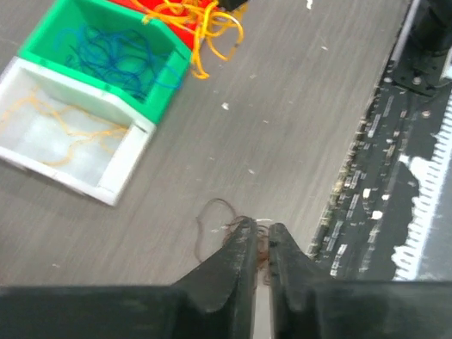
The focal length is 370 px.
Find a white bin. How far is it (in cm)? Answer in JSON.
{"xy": [62, 148], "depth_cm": 50.8}
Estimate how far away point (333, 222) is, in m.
0.51
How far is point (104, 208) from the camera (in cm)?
49.1
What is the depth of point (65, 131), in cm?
51.4
